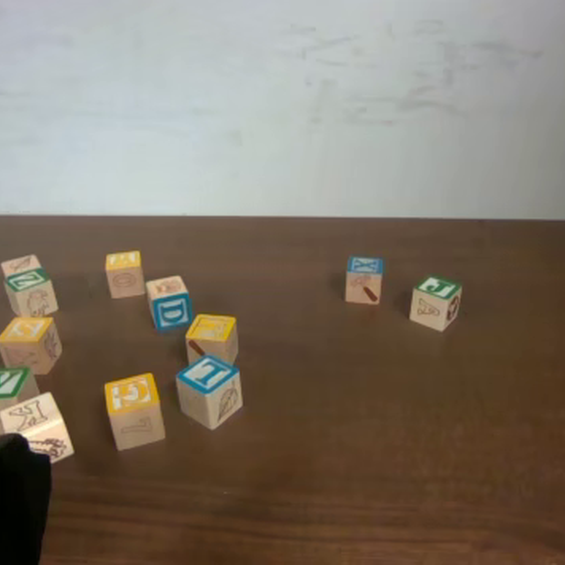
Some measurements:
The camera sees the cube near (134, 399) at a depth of 31.4 cm.
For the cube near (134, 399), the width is 2.9 cm.
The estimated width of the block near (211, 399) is 4.5 cm.
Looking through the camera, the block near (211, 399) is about 32.1 cm away.
